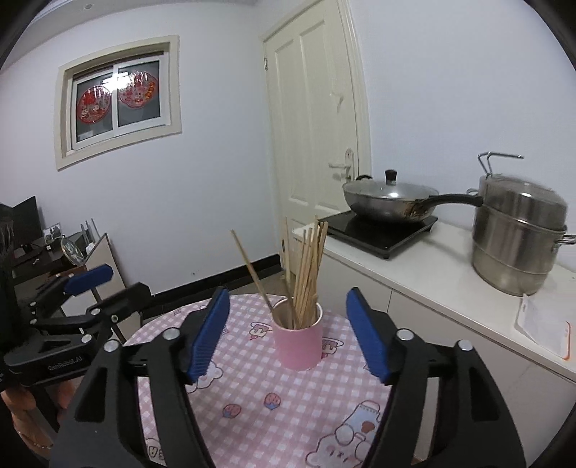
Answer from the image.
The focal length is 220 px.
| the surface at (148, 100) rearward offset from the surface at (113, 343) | 113.7 centimeters. |
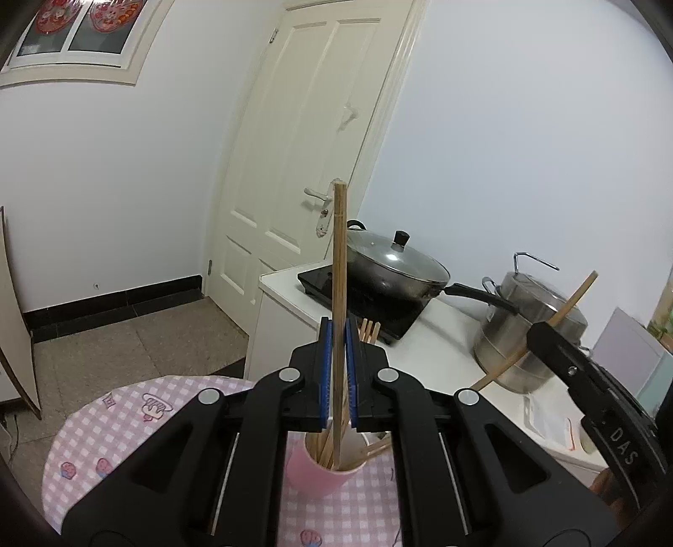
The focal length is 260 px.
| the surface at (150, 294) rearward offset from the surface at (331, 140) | 33.5 centimeters. |
